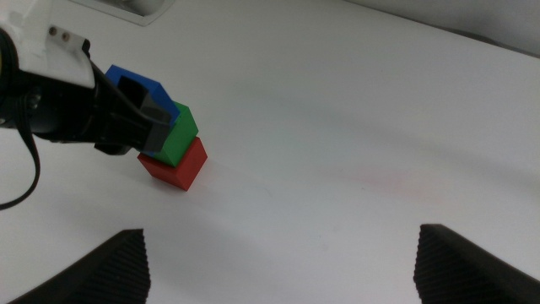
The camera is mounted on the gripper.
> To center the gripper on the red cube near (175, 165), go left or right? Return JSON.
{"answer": "left"}
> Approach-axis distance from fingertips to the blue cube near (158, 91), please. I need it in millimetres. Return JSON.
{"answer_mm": 236}
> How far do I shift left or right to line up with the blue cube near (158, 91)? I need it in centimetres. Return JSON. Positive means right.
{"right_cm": -10.6}
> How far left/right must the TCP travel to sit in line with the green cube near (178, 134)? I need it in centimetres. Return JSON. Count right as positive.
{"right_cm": -10.2}
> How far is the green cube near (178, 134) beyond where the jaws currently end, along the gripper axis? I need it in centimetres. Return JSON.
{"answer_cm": 28.0}
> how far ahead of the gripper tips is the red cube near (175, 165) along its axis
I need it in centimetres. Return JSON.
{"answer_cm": 28.8}
